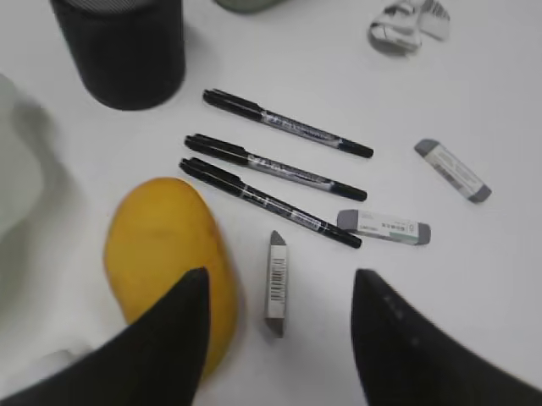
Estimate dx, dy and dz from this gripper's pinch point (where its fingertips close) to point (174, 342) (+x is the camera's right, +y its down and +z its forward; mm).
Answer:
(-22, -4, -34)

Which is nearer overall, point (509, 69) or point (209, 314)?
point (209, 314)

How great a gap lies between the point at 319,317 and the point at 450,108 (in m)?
0.21

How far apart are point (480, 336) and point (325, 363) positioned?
0.357 ft

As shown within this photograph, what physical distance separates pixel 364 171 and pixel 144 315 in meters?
0.25

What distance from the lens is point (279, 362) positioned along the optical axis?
0.835 feet

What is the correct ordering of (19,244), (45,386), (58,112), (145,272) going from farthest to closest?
(58,112), (19,244), (145,272), (45,386)

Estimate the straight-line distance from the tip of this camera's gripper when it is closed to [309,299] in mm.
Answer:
158

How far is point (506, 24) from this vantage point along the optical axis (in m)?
0.40

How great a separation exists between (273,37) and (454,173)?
18.2cm

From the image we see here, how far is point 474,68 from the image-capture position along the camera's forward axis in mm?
372

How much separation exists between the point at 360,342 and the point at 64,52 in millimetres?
308

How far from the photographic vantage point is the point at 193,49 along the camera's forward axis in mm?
336

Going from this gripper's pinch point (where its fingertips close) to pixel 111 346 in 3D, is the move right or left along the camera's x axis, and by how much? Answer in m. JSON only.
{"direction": "left", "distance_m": 0.033}

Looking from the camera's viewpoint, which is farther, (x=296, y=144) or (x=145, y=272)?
(x=296, y=144)

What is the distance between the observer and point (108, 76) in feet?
0.87

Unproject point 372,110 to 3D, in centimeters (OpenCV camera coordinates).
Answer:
(8.2, -6.3, 33.8)

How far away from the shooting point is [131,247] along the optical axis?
225 mm

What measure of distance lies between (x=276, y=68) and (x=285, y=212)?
0.417 feet

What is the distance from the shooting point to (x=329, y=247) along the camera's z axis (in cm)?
28.8

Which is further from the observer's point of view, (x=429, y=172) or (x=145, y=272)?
(x=429, y=172)

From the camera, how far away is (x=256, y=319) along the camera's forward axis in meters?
0.26

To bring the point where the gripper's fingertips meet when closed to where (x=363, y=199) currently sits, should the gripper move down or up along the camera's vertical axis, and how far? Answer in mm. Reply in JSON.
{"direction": "up", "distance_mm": 27}

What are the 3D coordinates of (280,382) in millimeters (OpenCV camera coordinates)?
(6, 116, 250)

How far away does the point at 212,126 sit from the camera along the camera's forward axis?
0.31 metres

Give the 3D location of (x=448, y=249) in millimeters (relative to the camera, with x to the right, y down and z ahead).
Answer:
(127, 44, 301)

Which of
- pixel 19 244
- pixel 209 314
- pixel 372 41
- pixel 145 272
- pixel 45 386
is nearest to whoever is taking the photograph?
pixel 45 386
